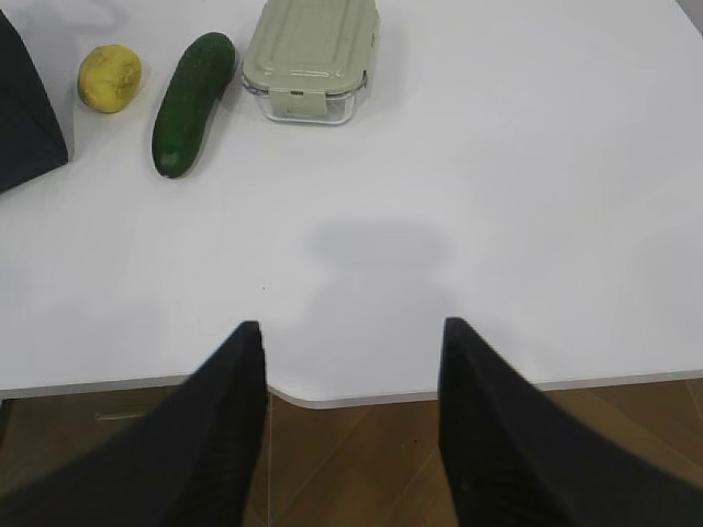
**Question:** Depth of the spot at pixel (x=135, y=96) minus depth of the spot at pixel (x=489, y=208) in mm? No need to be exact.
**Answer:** Estimated 82 mm.

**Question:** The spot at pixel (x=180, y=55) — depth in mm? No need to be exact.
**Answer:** Depth: 536 mm.

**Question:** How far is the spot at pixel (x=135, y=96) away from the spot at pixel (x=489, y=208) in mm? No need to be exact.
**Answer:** Just about 338 mm.

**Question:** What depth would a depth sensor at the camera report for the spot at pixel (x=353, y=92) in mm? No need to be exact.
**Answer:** Roughly 433 mm from the viewpoint.

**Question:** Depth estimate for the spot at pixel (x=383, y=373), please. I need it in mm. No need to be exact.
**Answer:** 353 mm, roughly.

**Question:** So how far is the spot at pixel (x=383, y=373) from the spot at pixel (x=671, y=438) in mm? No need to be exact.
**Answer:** Around 1067 mm, point to point.

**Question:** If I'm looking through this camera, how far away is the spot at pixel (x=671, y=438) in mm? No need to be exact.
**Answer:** Estimated at 1138 mm.

